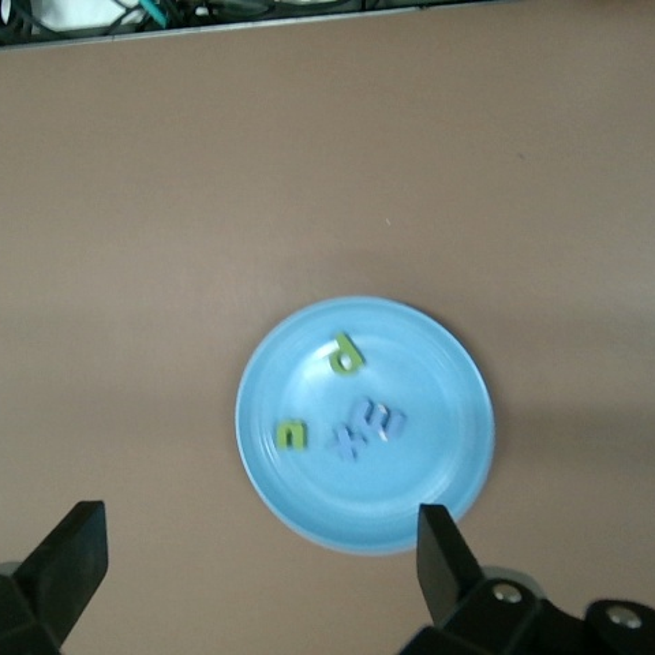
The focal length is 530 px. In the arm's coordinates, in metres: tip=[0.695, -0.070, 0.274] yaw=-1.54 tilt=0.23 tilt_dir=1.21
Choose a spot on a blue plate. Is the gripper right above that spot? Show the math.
Blue plate: at (365, 415)
Going straight down, the gripper lands at: (356, 408)
Gap right in the image ≈ 0.008 m
Gap up in the image ≈ -0.005 m
Image right, in the arm's axes = (cos(yaw), sin(yaw)) = (cos(-1.54), sin(-1.54)) = (0.031, -1.000)
Image up, in the arm's axes = (-sin(yaw), cos(yaw)) = (1.000, 0.031)
Move = gap right × image right + gap up × image up = 0.008 × (0.031, -1.000) + (-0.005) × (1.000, 0.031) = (-0.005, -0.008) m
New position = tip + move = (0.695, -0.070) + (-0.005, -0.008) = (0.690, -0.078) m
Length of the move = √((-0.005)² + (-0.008)²) = 0.009 m
Lined up (within 0.02 m)? 0.009 < 0.02, so yes
